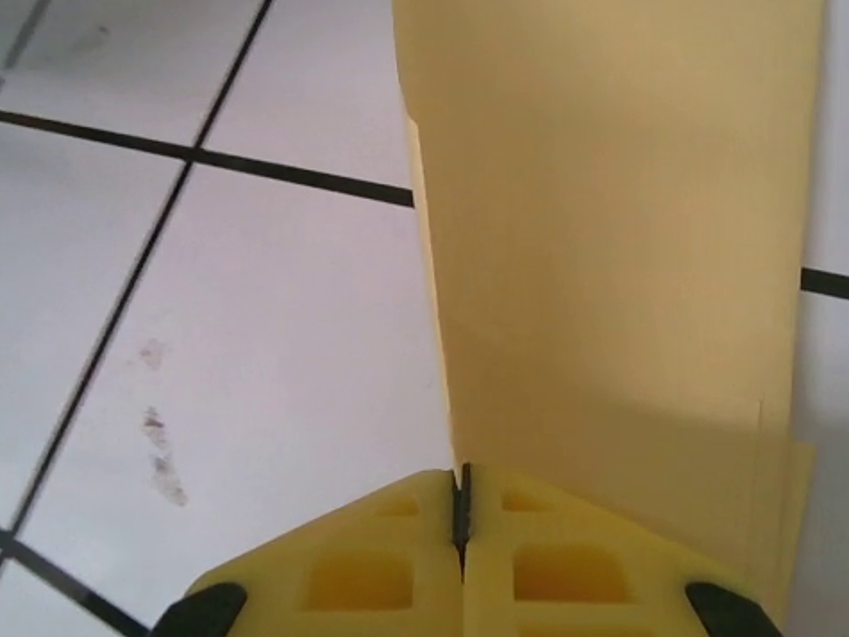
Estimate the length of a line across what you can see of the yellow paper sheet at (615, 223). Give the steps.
Physical size ~ 6.7 cm
Opposite edges: (422, 212), (801, 235)
Apparent size = sqrt((801 - 422)**2 + (235 - 212)**2) = 380 px
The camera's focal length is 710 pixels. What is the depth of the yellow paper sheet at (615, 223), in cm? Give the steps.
Distance from the camera = focal length * physical size / apparent size = 710 * 6.7 / 380 = 12.5 cm
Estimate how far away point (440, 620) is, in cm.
5.8
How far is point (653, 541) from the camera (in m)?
0.070
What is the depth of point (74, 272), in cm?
18.4
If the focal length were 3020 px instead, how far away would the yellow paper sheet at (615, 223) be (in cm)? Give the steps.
Distance from the camera = focal length * physical size / apparent size = 3020 * 6.7 / 380 = 53.2 cm
